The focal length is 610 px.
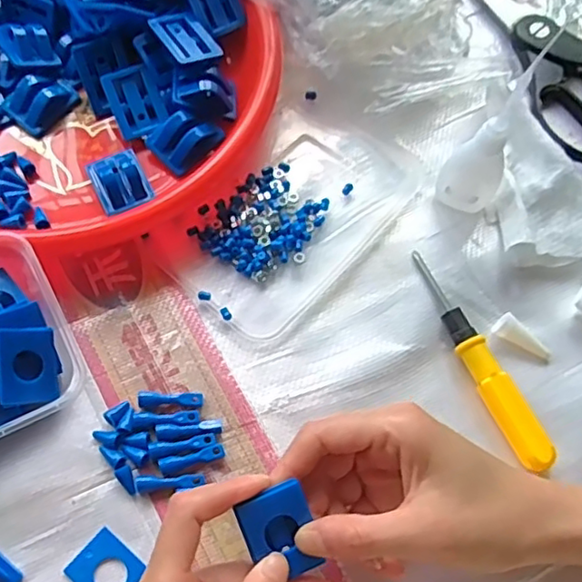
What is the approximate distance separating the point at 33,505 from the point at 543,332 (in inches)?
12.51

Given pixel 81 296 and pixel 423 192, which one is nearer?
pixel 81 296

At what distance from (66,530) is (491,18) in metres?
0.461

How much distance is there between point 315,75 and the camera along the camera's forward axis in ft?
1.473

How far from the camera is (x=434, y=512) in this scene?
10.52 inches

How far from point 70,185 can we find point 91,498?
208 millimetres

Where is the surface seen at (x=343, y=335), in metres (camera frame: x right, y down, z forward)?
(0.030, 0.029, 0.376)

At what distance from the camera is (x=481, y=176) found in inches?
15.89

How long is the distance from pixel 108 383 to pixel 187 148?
165 mm

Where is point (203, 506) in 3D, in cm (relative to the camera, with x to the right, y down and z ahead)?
(-4.0, 9.8, 26.0)

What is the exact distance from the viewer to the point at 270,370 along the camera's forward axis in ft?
1.187

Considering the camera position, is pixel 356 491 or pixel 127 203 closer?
pixel 356 491

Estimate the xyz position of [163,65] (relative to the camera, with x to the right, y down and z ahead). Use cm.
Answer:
(-8.8, -14.7, 42.7)

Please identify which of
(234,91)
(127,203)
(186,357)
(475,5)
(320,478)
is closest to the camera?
(320,478)

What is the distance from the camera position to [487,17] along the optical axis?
50.3cm

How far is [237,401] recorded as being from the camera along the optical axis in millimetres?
348

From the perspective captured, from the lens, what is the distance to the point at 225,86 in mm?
430

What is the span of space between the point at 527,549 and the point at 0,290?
1.011 ft

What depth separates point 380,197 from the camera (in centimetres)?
42.3

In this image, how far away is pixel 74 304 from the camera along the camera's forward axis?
0.367 meters

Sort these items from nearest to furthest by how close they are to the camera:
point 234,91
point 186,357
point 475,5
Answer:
point 186,357 < point 234,91 < point 475,5

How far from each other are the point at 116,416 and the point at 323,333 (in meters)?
0.133
